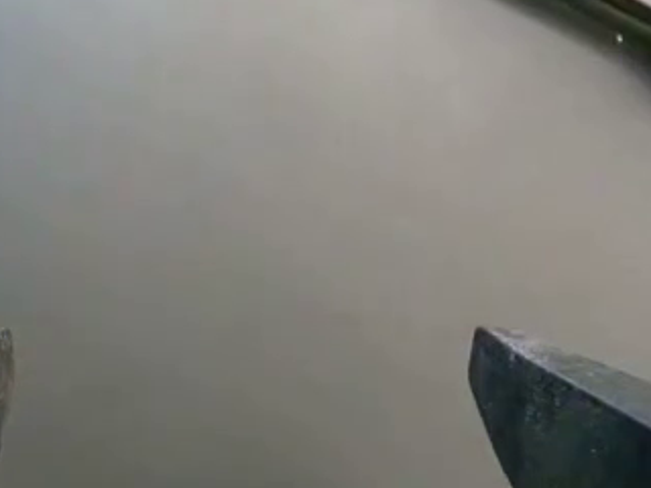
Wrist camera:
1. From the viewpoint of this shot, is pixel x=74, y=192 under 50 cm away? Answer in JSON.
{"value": true}
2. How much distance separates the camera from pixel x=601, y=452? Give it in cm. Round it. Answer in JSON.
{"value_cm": 9}
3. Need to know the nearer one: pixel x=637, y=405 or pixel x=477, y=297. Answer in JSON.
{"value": "pixel x=637, y=405"}
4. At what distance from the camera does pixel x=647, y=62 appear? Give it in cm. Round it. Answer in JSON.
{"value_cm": 36}
